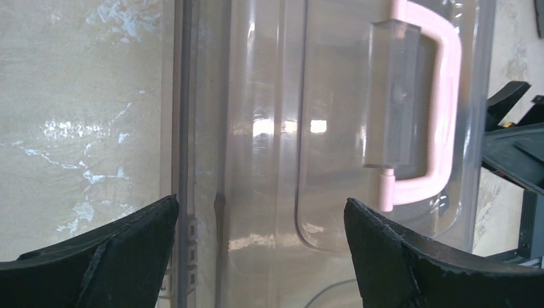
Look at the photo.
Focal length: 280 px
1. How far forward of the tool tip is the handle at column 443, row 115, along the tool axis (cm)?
5.7 cm
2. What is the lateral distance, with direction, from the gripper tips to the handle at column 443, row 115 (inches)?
4.6 in to the right
